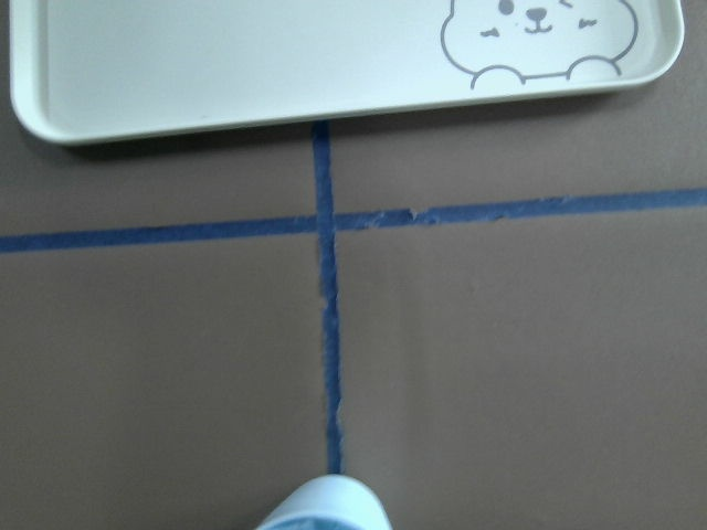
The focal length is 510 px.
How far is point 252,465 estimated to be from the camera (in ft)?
0.911

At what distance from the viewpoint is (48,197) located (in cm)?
29.9

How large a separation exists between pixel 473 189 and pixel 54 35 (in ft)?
0.880

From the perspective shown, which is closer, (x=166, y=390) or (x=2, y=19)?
(x=166, y=390)

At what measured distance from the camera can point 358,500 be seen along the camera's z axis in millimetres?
232

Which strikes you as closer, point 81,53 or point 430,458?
point 430,458

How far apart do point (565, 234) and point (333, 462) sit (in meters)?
0.179

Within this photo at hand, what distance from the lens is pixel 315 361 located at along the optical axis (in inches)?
11.12

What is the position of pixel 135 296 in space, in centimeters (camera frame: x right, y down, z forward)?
(-12.5, 1.9, 29.0)

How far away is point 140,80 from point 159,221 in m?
0.086

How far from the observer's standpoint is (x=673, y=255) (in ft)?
0.924

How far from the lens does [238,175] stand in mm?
296

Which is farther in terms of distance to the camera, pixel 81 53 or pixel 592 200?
pixel 81 53

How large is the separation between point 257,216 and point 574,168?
0.182 meters

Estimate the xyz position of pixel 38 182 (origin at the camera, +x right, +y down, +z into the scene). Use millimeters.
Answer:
(-186, -47, 300)

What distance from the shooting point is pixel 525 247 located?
285 mm

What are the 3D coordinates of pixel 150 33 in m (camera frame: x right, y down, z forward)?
(-0.123, -0.138, 0.306)

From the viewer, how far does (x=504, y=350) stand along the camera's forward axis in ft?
0.917

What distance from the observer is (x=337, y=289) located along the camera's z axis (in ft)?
0.940

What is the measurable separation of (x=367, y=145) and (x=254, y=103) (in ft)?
0.231

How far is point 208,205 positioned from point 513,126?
7.13 inches
